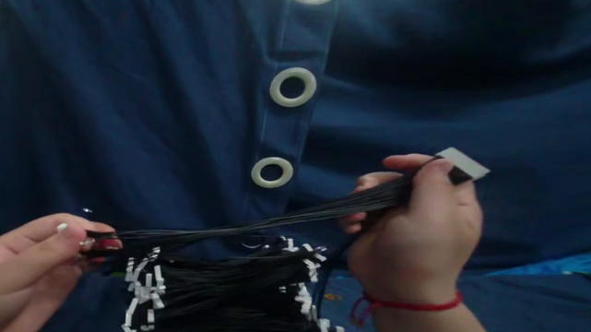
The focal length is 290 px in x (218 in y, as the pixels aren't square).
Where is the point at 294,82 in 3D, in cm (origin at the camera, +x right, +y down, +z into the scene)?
(-1.1, -17.1, 54.0)

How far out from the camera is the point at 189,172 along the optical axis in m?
0.500

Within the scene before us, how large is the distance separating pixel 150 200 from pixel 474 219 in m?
0.438

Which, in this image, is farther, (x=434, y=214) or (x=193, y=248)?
(x=193, y=248)

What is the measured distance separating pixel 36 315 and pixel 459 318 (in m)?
0.259

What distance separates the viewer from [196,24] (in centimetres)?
48.1

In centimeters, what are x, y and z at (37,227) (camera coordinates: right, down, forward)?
(-15.2, 4.5, 13.5)

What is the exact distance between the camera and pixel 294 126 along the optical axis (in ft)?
1.804

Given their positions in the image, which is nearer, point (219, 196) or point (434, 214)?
point (434, 214)

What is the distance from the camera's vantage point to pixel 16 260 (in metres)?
0.105

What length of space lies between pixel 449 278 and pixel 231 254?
1.368ft

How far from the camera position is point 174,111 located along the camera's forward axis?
0.479m

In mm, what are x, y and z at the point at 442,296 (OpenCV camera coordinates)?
(84, 103, 197)

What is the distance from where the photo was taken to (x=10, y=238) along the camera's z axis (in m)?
0.126

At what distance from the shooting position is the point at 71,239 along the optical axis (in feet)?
0.400

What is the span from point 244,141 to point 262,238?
25.4 cm

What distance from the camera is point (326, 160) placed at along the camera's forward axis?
1.926 ft

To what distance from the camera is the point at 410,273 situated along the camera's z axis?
7.72 inches

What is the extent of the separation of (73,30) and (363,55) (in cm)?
44.3

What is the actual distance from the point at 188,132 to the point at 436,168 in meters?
0.376
